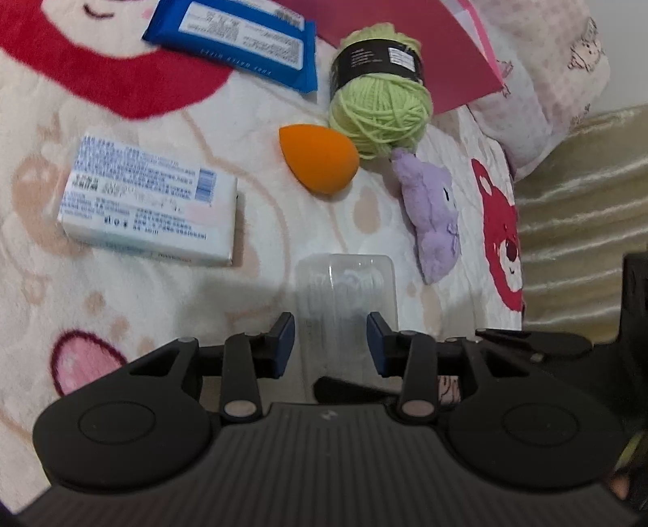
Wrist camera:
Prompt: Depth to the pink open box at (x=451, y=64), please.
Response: 0.232 metres.

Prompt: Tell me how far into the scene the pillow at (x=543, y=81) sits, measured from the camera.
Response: 0.381 metres.

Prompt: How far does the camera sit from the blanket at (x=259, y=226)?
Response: 0.161 metres.

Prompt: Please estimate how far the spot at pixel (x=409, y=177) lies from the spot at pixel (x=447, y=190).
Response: 0.044 metres.

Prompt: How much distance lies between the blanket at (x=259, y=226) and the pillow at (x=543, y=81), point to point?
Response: 0.566 metres.

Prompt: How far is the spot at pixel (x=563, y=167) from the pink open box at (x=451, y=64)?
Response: 0.744 metres.

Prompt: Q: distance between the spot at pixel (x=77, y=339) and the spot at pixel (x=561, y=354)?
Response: 0.233 metres.

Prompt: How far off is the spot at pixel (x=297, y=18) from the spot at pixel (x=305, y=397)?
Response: 0.269 metres.

